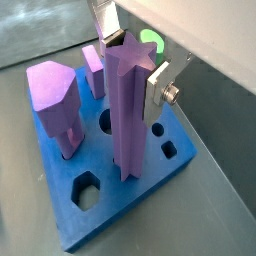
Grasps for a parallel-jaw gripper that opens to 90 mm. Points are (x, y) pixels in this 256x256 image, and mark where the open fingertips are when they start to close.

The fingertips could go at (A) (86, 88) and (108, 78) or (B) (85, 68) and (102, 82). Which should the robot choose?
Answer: A

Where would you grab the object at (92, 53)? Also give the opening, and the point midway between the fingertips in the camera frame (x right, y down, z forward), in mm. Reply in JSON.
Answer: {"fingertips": [[82, 79], [104, 71]], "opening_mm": 43, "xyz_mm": [-58, -73, 290]}

